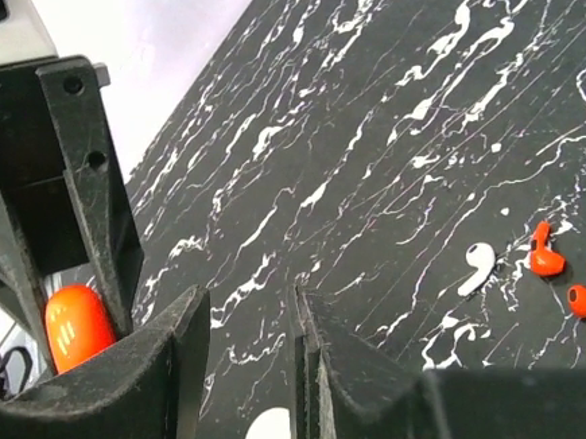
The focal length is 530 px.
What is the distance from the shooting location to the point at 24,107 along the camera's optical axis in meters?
0.223

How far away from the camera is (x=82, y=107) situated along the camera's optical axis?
8.68 inches

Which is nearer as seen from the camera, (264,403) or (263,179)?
(264,403)

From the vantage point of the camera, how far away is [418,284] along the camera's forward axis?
0.338 metres

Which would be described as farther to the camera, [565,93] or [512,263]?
[565,93]

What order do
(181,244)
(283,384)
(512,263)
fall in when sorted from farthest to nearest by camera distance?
(181,244), (283,384), (512,263)

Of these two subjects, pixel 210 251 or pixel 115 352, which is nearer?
pixel 115 352

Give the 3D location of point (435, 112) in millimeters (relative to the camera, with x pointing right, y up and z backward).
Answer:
(105, 79, -397)

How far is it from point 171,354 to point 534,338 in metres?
0.236

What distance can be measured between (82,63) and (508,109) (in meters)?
0.264

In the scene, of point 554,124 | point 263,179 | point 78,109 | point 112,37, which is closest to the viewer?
point 78,109

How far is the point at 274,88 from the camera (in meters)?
0.584

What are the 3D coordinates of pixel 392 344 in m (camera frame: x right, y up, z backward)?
(0.062, -0.078, -0.331)

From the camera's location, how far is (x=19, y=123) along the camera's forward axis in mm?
225

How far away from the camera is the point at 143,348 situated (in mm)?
92

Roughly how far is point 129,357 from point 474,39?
0.388 metres

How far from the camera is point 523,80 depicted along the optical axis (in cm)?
35.5

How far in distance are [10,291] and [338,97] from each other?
340 millimetres

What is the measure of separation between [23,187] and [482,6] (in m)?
0.355

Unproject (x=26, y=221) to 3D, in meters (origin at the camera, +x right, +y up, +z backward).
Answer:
(-0.124, -0.001, -0.242)

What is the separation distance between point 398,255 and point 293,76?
28.0 centimetres

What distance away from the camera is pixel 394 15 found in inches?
19.22

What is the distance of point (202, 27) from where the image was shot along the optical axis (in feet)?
2.476
